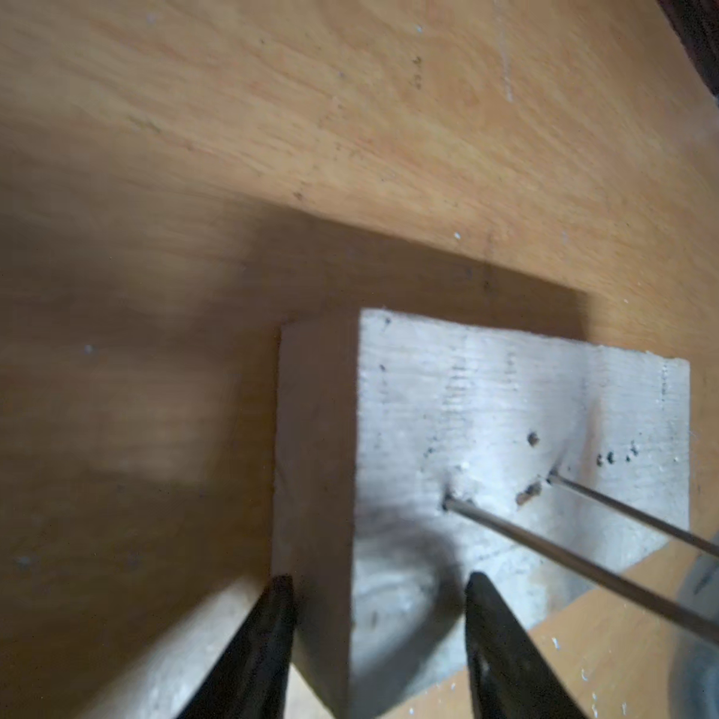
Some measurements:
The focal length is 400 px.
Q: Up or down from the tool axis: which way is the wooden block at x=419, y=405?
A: up
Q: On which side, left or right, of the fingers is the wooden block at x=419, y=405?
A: right
